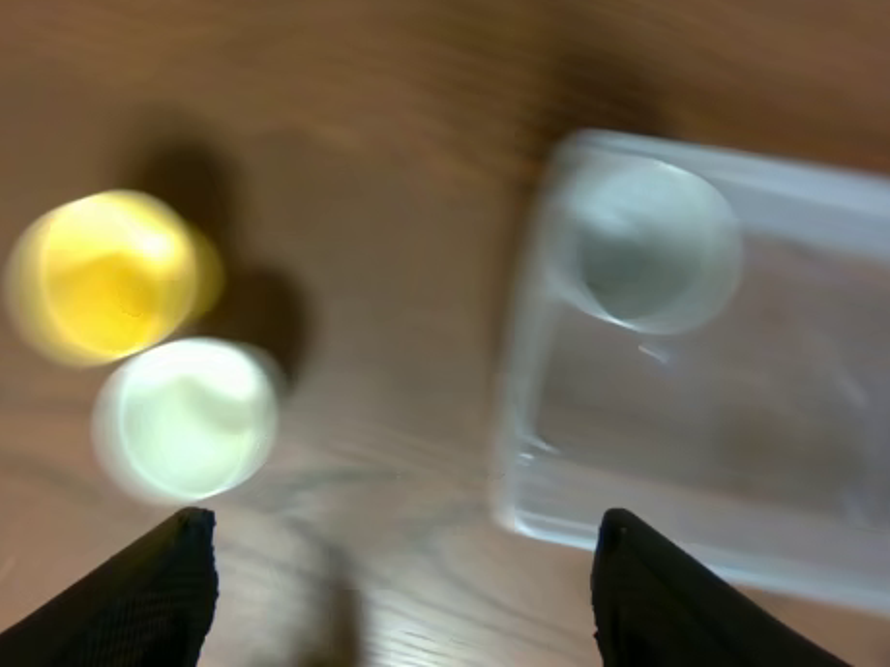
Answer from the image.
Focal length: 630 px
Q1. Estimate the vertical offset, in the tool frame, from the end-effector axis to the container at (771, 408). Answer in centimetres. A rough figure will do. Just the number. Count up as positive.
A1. -14

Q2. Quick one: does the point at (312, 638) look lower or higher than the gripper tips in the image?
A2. Lower

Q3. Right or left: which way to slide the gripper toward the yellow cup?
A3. left

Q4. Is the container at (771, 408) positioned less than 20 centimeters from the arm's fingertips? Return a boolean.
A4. False

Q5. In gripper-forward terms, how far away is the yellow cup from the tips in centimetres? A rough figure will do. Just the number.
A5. 24

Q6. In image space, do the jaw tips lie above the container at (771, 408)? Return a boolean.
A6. False

